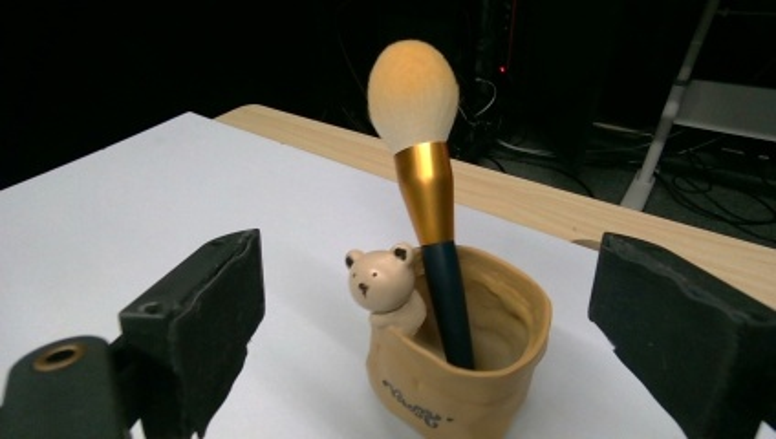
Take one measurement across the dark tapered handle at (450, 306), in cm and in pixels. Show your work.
Actual size ≈ 1.4 cm
Edge pixels: (435, 309), (465, 304)
Size in the image = √((465 - 435)² + (309 - 304)²) = 30 px
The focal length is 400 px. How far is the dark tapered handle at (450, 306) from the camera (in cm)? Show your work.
Distance = focal length · actual size / size in the image = 400 · 1.4 / 30 = 18.7 cm
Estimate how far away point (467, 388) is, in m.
0.152
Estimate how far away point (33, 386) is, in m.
0.050
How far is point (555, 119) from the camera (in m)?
1.456
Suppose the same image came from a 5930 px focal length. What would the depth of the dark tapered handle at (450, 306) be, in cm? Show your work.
Distance = focal length · actual size / size in the image = 5930 · 1.4 / 30 = 276.7 cm
